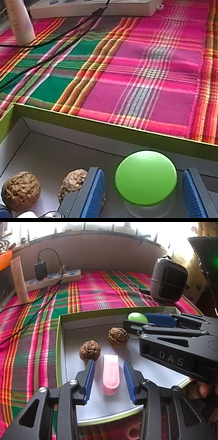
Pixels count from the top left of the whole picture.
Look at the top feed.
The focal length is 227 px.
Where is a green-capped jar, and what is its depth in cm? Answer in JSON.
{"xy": [145, 177], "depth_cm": 11.6}
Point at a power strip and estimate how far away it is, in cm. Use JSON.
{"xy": [99, 4], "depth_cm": 32.7}
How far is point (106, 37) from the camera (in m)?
0.281
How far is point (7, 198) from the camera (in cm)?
12.1
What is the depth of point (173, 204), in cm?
13.2
